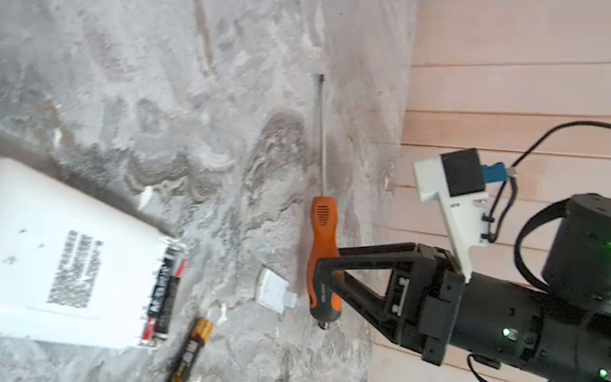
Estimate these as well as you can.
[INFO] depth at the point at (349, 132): 538 mm
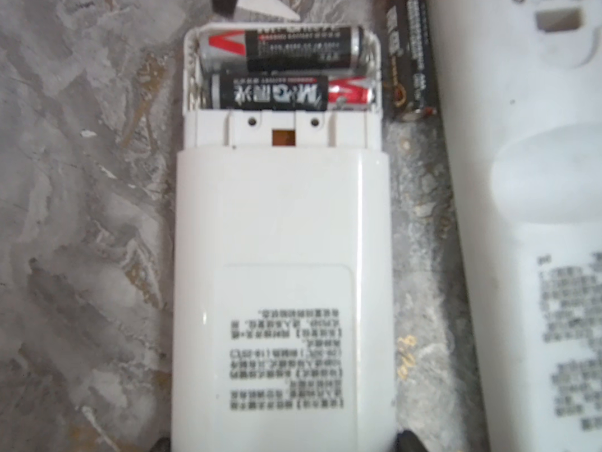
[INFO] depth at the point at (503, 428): 93 mm
